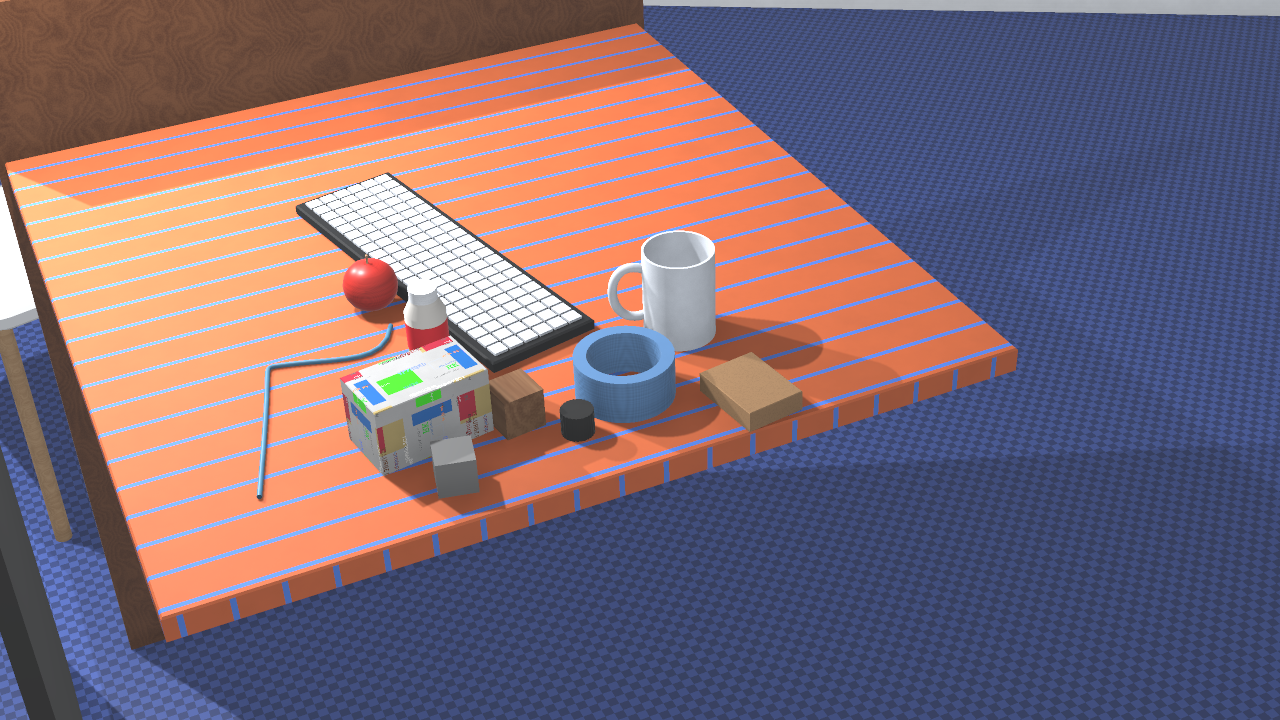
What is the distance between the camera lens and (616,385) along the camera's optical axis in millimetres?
1686

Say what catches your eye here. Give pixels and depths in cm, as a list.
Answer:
- keyboard (459, 265): 193.5 cm
- block (454, 466): 160.6 cm

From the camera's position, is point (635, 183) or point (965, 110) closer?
point (635, 183)

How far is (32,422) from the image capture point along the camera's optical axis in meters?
2.778

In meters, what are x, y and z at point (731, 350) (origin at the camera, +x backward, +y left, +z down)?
(-1.810, -0.096, -0.010)

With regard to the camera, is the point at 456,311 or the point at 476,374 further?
the point at 456,311

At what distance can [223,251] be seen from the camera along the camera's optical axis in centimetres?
201.1

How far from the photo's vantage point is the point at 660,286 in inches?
69.73

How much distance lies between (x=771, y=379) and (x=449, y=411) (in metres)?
0.324

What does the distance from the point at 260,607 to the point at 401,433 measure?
0.702ft

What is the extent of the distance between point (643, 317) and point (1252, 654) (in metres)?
1.315

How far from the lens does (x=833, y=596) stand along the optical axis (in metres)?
2.748

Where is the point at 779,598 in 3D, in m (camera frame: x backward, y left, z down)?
(-2.749, -0.223, 0.382)

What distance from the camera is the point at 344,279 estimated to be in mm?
1874

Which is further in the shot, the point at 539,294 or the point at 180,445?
the point at 539,294

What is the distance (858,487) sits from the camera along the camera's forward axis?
9.748ft

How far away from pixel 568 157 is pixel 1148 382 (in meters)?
1.486

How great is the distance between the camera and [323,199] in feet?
6.792
